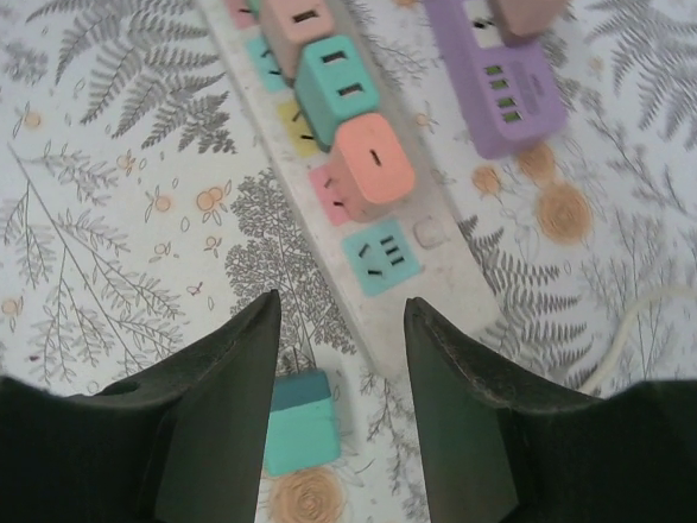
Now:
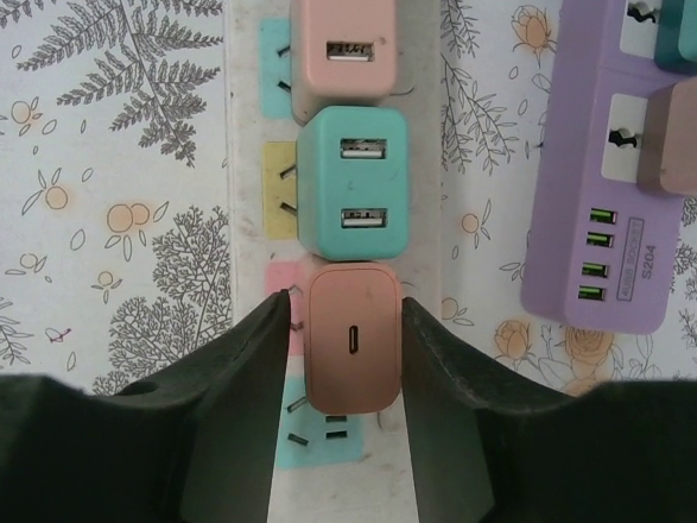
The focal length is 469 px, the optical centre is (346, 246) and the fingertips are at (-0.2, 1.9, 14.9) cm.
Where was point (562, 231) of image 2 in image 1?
[475, 91]
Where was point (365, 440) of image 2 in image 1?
[417, 258]
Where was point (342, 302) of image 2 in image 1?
[359, 140]
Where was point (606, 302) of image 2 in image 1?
[524, 118]
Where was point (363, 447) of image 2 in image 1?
[419, 262]
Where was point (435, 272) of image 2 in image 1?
[416, 153]
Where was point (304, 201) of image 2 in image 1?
[314, 112]
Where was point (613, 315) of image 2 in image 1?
[534, 124]
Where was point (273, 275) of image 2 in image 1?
[314, 178]
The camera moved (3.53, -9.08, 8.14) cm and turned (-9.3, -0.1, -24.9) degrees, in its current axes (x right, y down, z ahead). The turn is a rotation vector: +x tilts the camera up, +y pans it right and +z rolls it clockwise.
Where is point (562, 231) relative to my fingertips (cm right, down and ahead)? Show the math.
In image 1: (475, 91)
Lens distortion: small
Corrected for the turn = (475, 91) rotated by (9.3, 0.1, 24.9) degrees = (557, 79)
Shift in y = 79 - 231 = -152 px
Pixels from centre = 79 - 246 = -167 px
Depth = (focal length * move down - pixels from centre * move ahead) / shift = (469 * (-9.08) - (-167) * 8.14) / (-152) = (-4258.52 - (-1359.38)) / (-152) = -2899.14 / (-152) = 19.1 cm
Right of the camera = (x - centre x) * depth / focal length = (562 - 346) * 19.1 / 469 = 8.8 cm
Down from the camera = (y - centre y) * depth / focal length = (231 - 246) * 19.1 / 469 = -0.6 cm
Offset = (right, down, depth) - fingertips = (8.8, -0.6, 19.1) - (-0.2, 1.9, 14.9) = (9.0, -2.5, 4.2) cm
If I closed now, would that point be between the fingertips? no
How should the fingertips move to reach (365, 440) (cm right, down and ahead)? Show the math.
In image 1: (417, 258)
Lens distortion: small
Corrected for the turn = (417, 258) rotated by (9.3, 0.1, 24.9) degrees = (423, 213)
Shift in y = 213 - 440 = -227 px
Pixels from centre = 213 - 246 = -33 px
Depth = (focal length * move down - pixels from centre * move ahead) / shift = (469 * (-9.08) - (-33) * 8.14) / (-227) = (-4258.52 - (-268.62)) / (-227) = -3989.9 / (-227) = 17.6 cm
Right of the camera = (x - centre x) * depth / focal length = (365 - 346) * 17.6 / 469 = 0.7 cm
Down from the camera = (y - centre y) * depth / focal length = (440 - 246) * 17.6 / 469 = 7.3 cm
Offset = (right, down, depth) - fingertips = (0.7, 7.3, 17.6) - (-0.2, 1.9, 14.9) = (0.9, 5.4, 2.7) cm
If I closed now, would that point be between the fingertips? no
